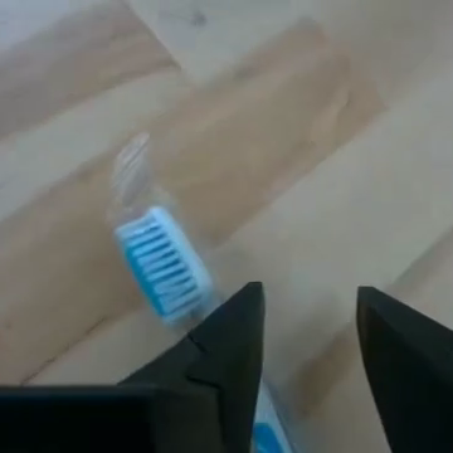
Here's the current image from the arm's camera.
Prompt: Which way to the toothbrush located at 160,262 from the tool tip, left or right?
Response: Left.

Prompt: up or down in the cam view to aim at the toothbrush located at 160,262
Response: Up.

